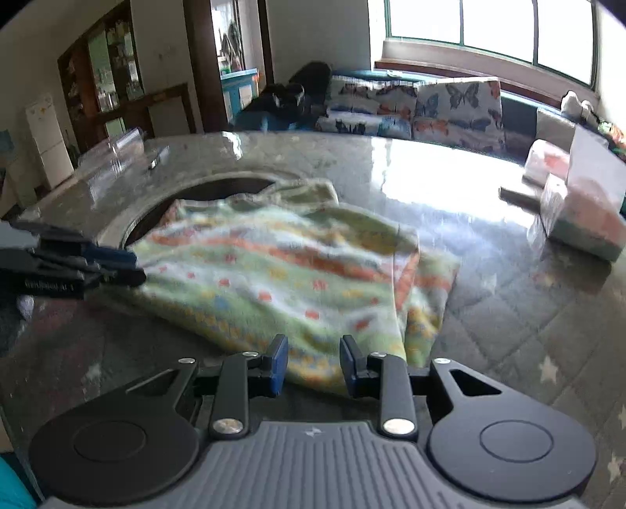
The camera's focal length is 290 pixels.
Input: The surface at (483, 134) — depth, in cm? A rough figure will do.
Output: About 139 cm
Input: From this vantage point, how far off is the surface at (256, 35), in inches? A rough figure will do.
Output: About 122 in
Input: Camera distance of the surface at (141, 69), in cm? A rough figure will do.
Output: About 215 cm
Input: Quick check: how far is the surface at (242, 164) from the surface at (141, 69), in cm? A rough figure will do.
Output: About 313 cm
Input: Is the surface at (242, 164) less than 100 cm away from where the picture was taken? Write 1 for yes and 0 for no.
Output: 1
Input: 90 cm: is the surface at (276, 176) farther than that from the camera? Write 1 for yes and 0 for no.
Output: 0
